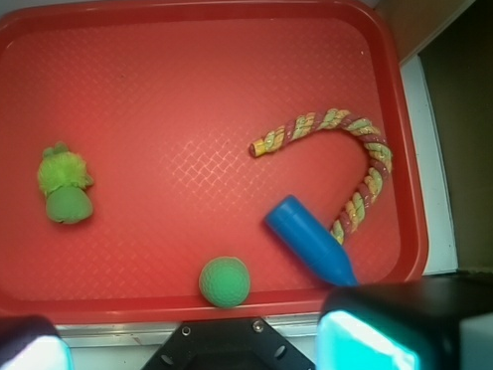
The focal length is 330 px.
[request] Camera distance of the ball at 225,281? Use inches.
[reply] 9.9 in
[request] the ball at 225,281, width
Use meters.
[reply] 0.040 m
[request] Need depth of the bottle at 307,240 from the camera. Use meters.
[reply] 0.261 m
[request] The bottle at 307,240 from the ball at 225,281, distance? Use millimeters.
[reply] 74 mm
